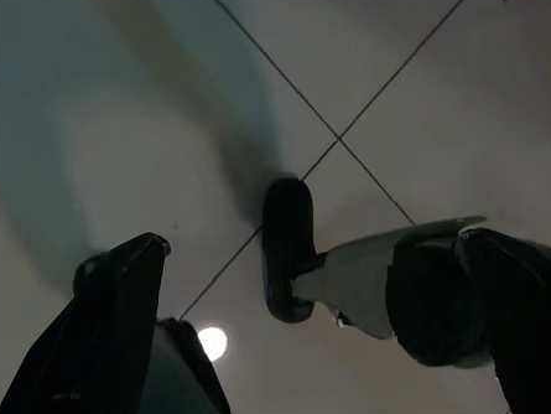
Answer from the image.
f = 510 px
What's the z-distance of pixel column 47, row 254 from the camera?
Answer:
Pixel column 47, row 254 sits about 57.3 cm away.
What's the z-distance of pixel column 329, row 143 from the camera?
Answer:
Pixel column 329, row 143 sits about 67.7 cm away.
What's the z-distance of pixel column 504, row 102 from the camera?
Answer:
Pixel column 504, row 102 sits about 81.4 cm away.
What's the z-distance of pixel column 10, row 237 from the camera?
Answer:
Pixel column 10, row 237 sits about 55.8 cm away.
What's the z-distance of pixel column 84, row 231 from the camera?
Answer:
Pixel column 84, row 231 sits about 58.2 cm away.
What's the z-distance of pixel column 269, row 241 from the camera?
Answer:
Pixel column 269, row 241 sits about 62.8 cm away.
